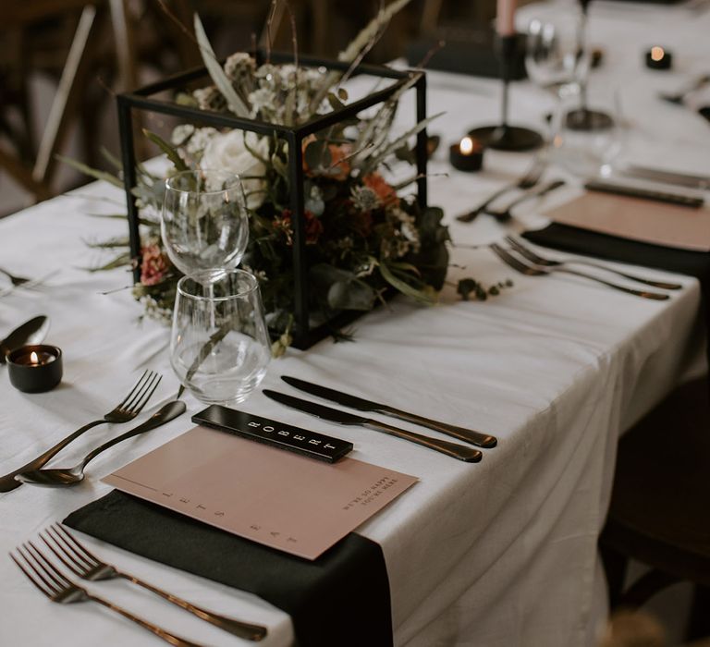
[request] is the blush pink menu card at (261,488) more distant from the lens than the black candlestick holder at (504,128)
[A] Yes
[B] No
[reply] [B]
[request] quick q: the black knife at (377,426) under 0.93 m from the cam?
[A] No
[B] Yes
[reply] [A]
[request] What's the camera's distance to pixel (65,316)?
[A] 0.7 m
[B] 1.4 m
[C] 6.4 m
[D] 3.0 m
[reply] [B]
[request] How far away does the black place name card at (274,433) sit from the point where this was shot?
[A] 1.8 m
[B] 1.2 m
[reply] [B]
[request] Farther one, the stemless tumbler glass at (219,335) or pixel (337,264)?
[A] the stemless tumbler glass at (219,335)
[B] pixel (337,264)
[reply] [B]
